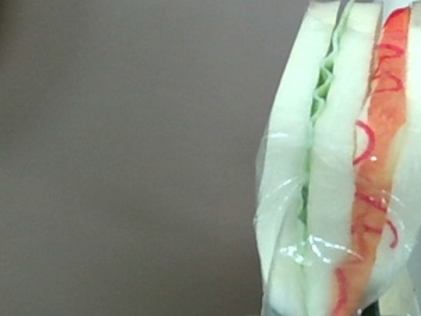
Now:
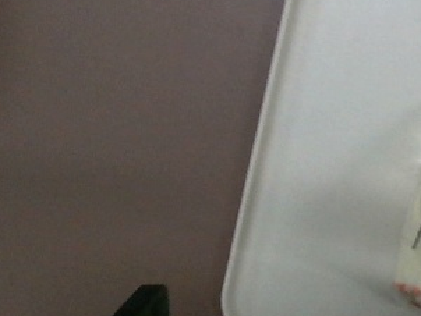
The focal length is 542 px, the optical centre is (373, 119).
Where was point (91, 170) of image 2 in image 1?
[167, 152]
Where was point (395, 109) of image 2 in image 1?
out of view
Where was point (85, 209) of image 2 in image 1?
[159, 189]
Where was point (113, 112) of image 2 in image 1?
[192, 96]
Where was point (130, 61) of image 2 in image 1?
[211, 47]
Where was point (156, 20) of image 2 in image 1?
[241, 7]
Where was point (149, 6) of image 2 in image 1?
out of view
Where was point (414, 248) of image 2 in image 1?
moved
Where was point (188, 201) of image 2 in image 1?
hidden
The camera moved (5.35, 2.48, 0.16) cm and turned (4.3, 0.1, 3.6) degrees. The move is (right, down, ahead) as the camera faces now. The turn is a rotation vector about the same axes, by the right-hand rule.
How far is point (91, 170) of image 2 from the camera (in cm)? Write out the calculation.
Match in image 1: (167, 152)
Lens distortion: small
Without the rotation = (167, 152) rotated by (-4.3, -0.1, -3.6) degrees = (168, 206)
Parallax in x = 168 - 91 = 77 px
Pixels from centre = 168 - 373 = -205 px
Depth = (focal length * move right - pixels from centre * move ahead) / parallax = (542 * 5.35 - (-205) * 0.16) / 77 = (2899.7 - (-32.8)) / 77 = 2932.5 / 77 = 38.1 cm
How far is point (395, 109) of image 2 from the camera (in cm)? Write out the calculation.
Match in image 1: out of view, so can't triangulate
Depth ≈ 35.4 cm
